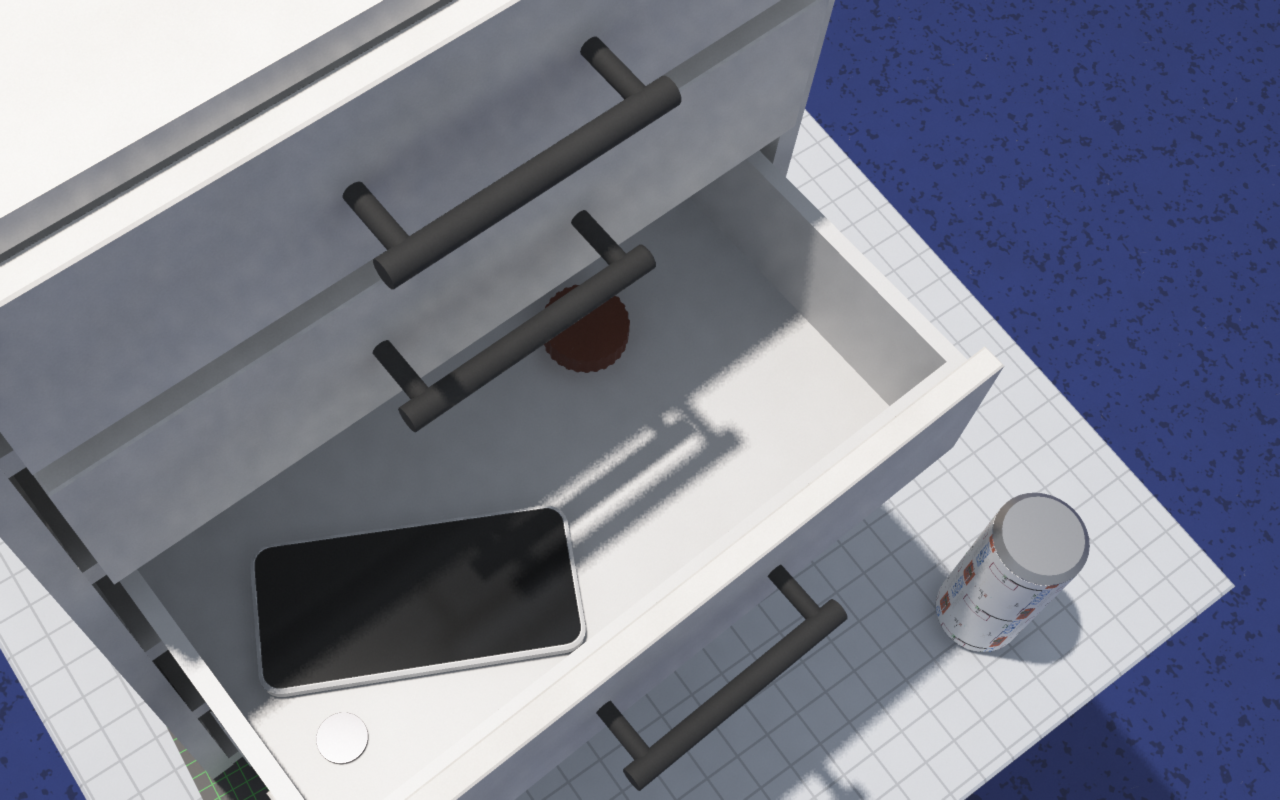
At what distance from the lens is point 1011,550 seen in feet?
2.665

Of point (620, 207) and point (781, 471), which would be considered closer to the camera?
point (620, 207)

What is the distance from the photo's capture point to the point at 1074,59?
1.926m

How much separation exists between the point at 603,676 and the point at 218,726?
366 millimetres

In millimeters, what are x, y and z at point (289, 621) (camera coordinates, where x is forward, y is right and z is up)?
(664, -153, -97)

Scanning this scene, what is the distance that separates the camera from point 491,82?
48.1cm

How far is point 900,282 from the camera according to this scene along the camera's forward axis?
1036 millimetres

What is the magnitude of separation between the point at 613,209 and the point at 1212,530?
4.062 ft

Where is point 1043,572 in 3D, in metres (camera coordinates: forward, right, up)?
(0.808, 0.214, -0.091)

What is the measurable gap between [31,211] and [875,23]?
1652 millimetres

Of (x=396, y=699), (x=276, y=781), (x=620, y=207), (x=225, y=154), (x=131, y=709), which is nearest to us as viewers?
(x=225, y=154)

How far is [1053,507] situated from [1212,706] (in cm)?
87.0

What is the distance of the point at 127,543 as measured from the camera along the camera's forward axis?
0.550 meters

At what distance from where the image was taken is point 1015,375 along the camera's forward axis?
101.1cm

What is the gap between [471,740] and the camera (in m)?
0.585

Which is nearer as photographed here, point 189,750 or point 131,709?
point 189,750

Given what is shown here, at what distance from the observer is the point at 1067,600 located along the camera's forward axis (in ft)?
3.101
